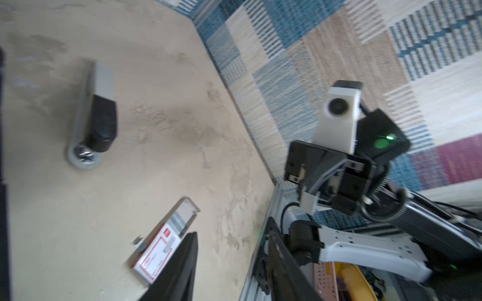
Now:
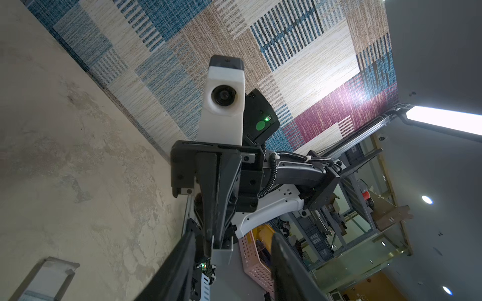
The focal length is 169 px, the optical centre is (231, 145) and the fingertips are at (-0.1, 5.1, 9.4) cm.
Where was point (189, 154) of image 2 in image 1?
[302, 147]
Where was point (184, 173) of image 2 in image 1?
[294, 162]
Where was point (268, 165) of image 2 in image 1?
[391, 195]
